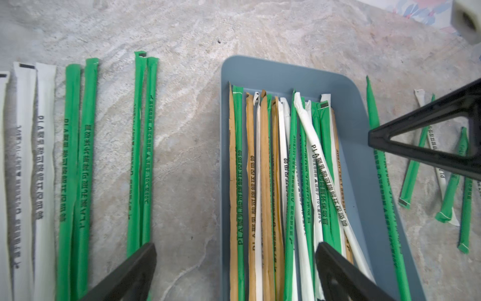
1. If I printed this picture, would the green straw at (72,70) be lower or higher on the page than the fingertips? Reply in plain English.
The green straw at (72,70) is higher in the picture.
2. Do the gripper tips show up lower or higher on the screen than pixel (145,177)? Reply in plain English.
The gripper tips are lower in the image.
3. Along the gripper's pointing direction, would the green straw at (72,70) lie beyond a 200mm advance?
no
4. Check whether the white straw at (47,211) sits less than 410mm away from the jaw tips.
yes
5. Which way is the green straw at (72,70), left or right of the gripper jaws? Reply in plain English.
Relative to the gripper, the green straw at (72,70) is on the left.
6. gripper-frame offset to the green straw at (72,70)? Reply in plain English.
In the tool frame, the offset from the fingertips to the green straw at (72,70) is 178mm left, 80mm up and 138mm forward.
